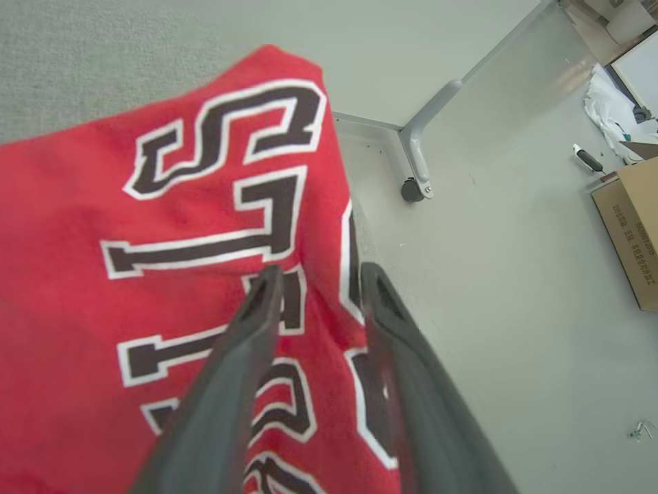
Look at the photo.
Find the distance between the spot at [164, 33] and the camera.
23.4 cm or so.
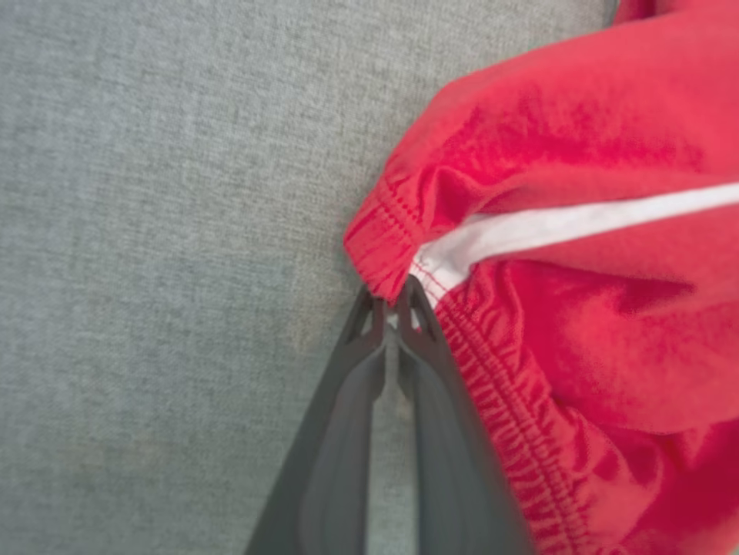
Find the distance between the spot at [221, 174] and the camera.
9.5 cm or so.
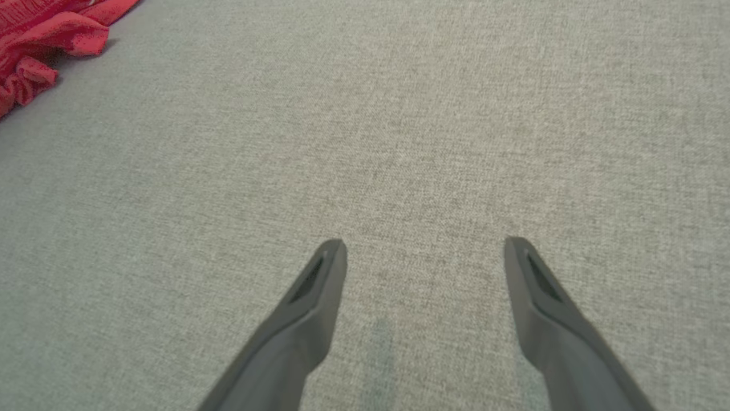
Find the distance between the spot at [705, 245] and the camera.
11.3 cm or so.
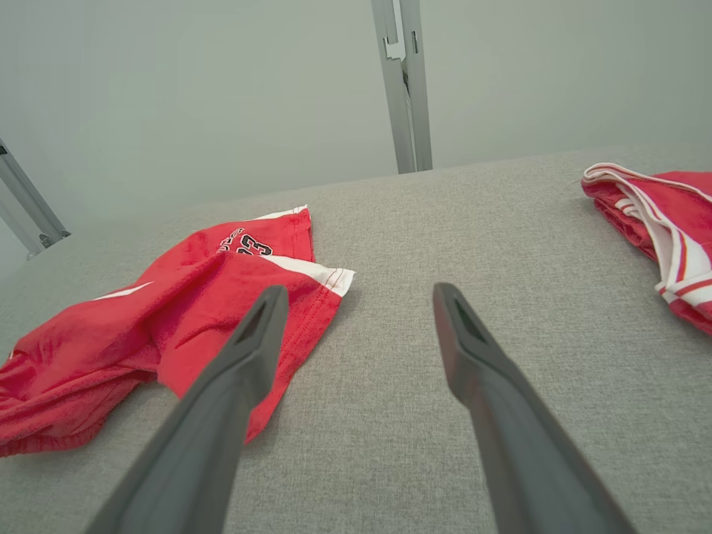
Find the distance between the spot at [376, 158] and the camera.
79.9 cm or so.
